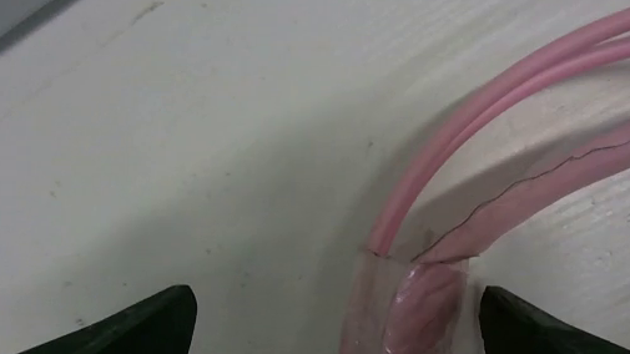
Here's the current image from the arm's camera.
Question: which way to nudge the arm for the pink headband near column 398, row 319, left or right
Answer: right

